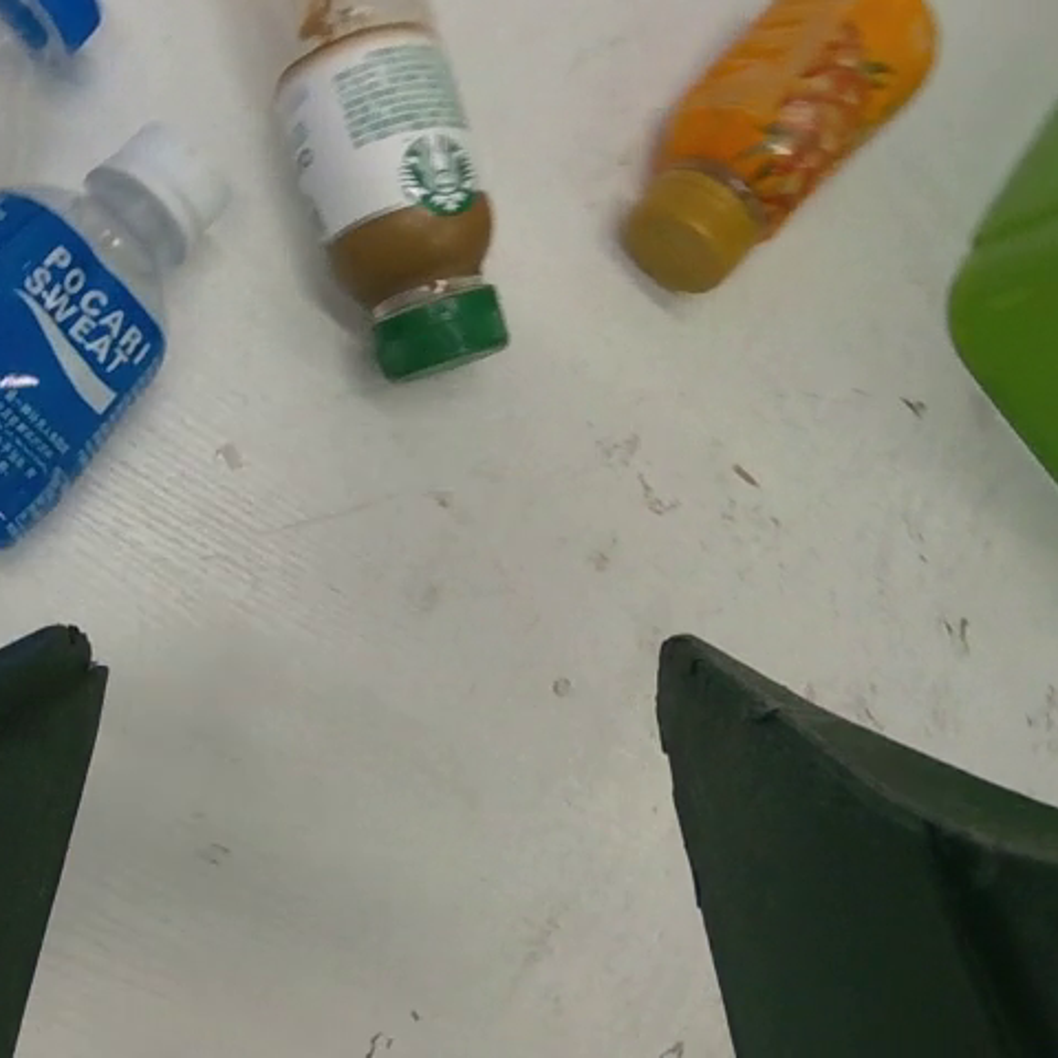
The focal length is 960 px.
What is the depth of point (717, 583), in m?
0.354
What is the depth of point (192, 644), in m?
0.289
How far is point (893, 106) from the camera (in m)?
0.323
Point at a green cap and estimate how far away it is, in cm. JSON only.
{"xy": [439, 336], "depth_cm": 27.5}
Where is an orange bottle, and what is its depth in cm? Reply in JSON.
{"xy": [816, 78], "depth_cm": 30.6}
